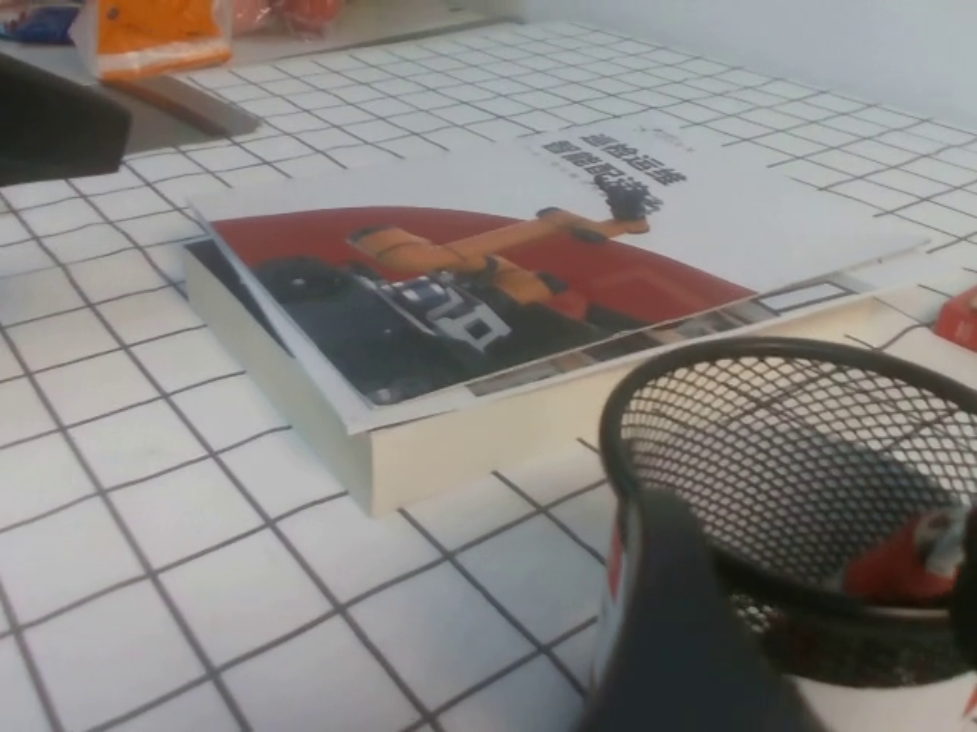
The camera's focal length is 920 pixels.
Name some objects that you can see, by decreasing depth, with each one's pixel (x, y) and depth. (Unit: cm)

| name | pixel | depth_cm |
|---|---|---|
| orange plastic package | [118, 40] | 77.3 |
| red box | [956, 322] | 42.5 |

